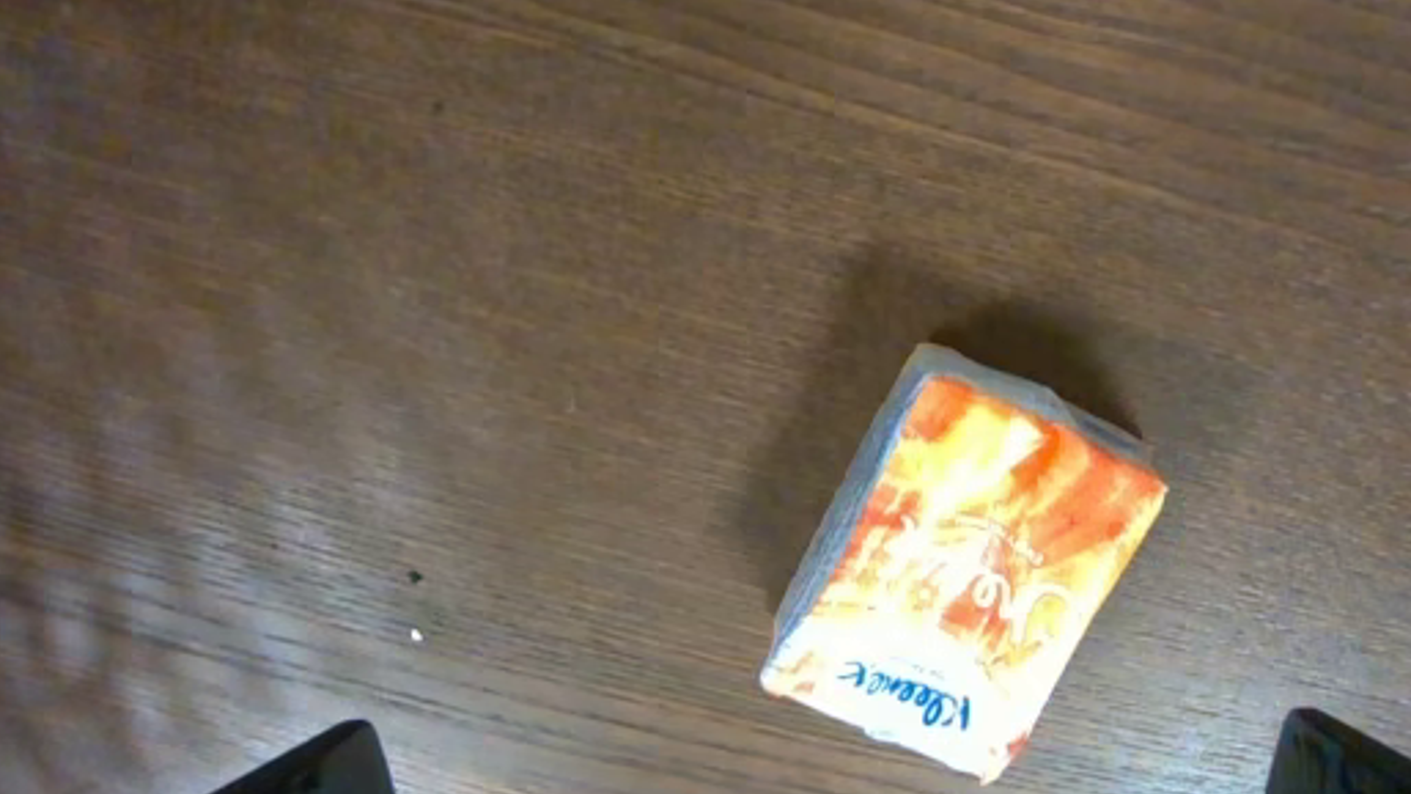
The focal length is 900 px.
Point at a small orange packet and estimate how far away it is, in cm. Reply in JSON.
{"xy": [989, 517], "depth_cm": 16.6}
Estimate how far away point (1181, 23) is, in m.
0.160
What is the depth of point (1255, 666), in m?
0.196
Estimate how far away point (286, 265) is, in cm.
19.4
